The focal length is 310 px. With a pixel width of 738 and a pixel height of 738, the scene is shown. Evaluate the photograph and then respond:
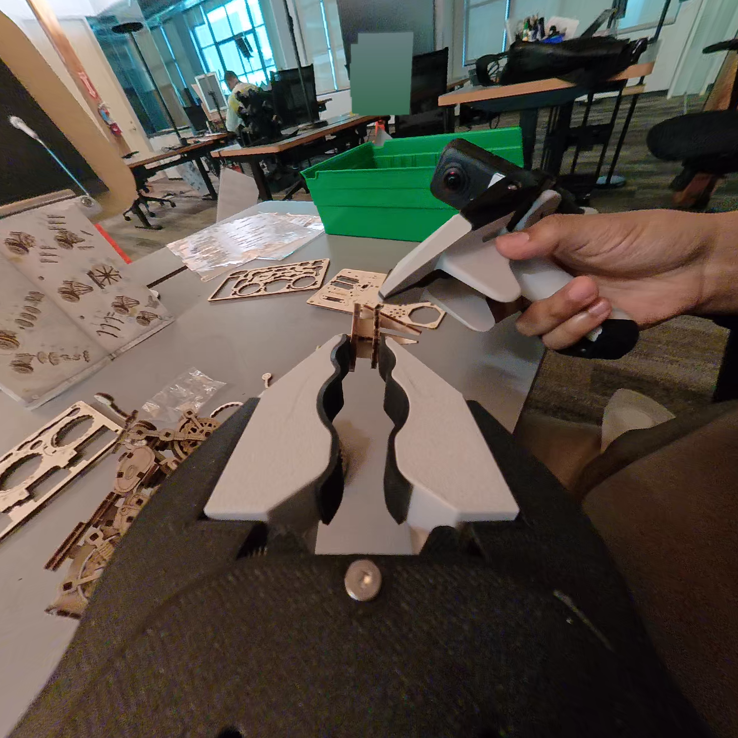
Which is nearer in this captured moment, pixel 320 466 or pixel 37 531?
pixel 320 466

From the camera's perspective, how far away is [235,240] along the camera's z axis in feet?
2.03

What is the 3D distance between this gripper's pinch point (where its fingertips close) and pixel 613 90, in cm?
177.5

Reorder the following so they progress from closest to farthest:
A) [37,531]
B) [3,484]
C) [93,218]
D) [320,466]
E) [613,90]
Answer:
[320,466]
[37,531]
[3,484]
[93,218]
[613,90]

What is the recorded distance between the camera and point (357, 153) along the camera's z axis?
1.918 ft

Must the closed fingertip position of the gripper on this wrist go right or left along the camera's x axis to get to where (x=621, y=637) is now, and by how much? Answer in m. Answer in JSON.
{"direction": "right", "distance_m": 0.039}

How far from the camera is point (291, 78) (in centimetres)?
263.4

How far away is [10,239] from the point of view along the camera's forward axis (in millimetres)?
318

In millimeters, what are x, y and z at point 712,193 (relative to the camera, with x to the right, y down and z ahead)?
(2123, -1082, 1914)

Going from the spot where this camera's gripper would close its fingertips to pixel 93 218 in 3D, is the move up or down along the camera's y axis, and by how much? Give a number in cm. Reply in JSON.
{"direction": "up", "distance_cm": 17.1}

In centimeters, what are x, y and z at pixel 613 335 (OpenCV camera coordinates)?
(15.0, -2.0, 19.0)

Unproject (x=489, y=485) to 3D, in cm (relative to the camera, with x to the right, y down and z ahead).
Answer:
(2.7, 2.6, 6.9)

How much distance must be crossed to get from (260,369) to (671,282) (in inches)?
12.69

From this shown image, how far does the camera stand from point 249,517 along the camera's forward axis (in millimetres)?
63

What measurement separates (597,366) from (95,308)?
55.55 inches

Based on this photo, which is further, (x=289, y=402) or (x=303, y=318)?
(x=303, y=318)

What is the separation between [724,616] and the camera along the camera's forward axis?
108mm

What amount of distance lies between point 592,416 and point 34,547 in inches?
48.75

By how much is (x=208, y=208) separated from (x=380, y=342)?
15.790 feet

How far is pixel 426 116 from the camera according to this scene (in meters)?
2.74

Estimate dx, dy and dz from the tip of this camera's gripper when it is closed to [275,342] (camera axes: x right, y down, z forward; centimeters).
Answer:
(-10.3, -1.5, 18.9)

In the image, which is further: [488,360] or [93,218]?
[93,218]

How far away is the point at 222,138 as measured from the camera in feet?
12.14

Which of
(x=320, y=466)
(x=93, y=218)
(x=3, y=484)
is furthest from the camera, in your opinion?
(x=93, y=218)

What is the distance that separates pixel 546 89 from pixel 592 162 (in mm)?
2187

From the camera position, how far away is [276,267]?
0.48 meters

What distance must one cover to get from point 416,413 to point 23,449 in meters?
0.37
